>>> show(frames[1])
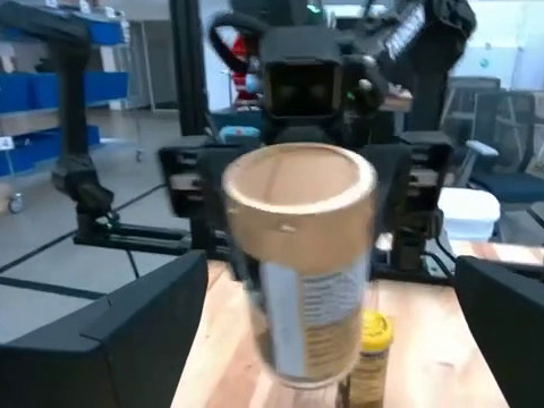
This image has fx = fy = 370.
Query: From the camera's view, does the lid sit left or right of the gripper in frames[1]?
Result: Right
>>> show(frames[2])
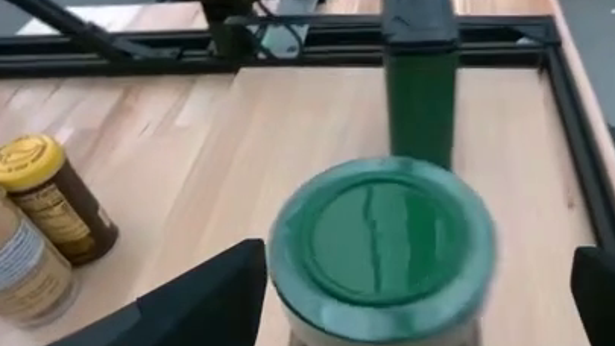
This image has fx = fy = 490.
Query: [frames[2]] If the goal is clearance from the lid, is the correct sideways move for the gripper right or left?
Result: Right
